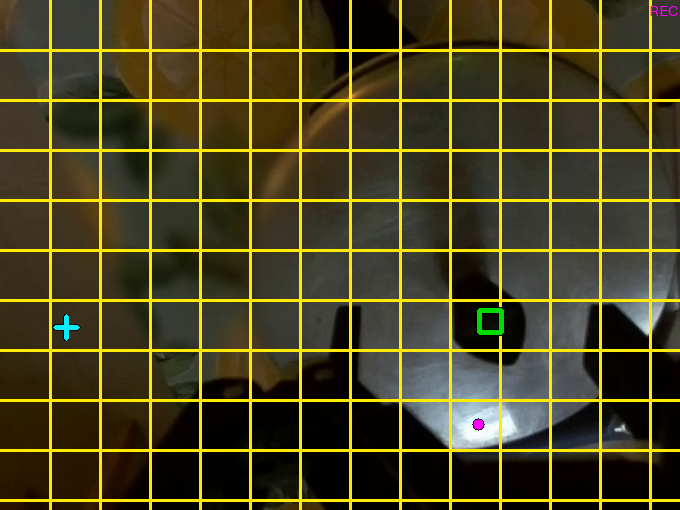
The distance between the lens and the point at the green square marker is 0.161 m.
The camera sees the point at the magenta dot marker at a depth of 0.219 m.
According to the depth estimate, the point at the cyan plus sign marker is 1.119 m from the camera.
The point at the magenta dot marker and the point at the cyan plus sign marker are 1.077 m apart.
